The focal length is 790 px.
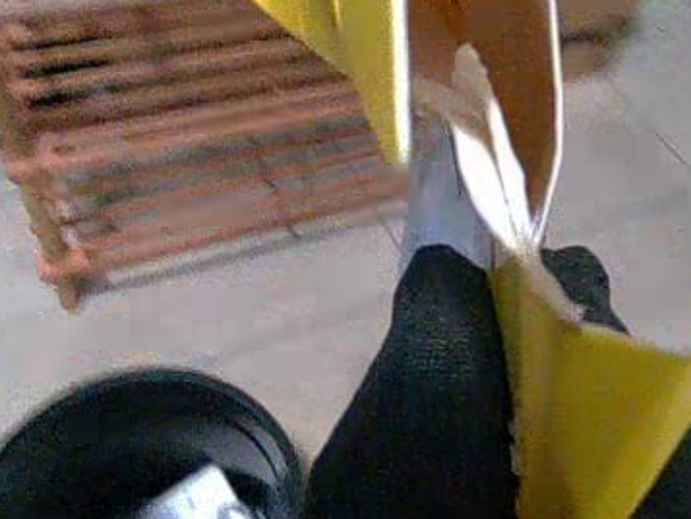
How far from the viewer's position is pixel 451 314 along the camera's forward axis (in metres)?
0.073

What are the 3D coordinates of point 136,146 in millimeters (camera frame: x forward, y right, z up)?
(820, -211, 116)

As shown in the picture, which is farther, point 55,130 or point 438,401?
point 55,130

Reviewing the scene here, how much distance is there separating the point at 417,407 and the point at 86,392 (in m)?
0.661

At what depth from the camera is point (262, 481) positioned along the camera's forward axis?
76.8 cm

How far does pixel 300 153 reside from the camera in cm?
112.2

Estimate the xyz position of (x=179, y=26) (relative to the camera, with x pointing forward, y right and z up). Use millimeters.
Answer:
(920, -192, 270)

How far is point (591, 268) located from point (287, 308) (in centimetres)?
93.3

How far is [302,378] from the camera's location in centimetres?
95.8

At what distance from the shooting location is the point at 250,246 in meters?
1.055

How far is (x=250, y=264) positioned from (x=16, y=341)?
0.283 metres

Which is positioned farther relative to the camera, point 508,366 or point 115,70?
point 115,70

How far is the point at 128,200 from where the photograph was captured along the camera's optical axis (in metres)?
1.055

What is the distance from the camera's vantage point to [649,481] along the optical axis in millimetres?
63

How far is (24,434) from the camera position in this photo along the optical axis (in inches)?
25.84

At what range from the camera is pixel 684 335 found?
1009 millimetres

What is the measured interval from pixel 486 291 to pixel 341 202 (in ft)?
3.162

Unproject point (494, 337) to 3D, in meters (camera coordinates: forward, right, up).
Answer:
(0.072, 0.014, -0.007)

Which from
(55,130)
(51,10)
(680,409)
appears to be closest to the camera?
(680,409)

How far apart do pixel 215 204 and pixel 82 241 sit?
0.168 meters

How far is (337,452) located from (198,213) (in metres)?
1.009

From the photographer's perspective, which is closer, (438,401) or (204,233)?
(438,401)

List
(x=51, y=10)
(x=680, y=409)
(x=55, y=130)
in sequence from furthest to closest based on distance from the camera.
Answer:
(x=55, y=130)
(x=51, y=10)
(x=680, y=409)
